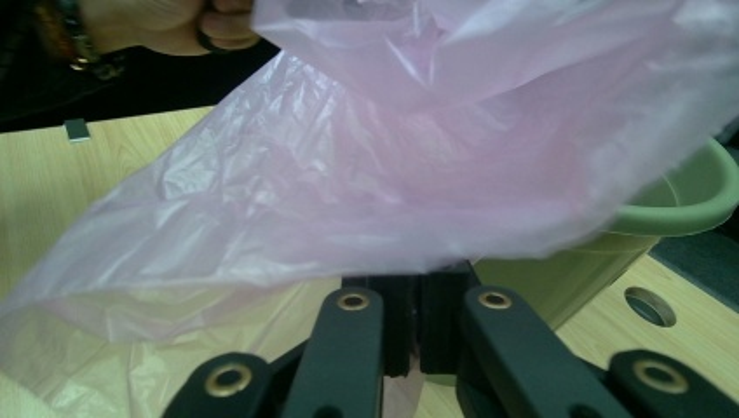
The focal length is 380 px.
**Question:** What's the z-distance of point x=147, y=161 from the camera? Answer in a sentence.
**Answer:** Point x=147, y=161 sits about 43.6 centimeters away.

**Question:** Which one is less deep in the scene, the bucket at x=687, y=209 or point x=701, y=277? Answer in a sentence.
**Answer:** The nearer one is the bucket at x=687, y=209.

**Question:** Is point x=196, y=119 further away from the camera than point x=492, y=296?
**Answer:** yes

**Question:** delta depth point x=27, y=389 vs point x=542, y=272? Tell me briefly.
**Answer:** About 6.1 centimeters.

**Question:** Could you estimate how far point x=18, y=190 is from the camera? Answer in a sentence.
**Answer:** Point x=18, y=190 sits about 37.2 centimeters away.

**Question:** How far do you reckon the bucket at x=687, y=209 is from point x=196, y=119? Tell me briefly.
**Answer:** Just about 53.0 centimeters.

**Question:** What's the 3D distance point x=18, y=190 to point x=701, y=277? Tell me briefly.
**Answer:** Estimated: 195.6 centimeters.

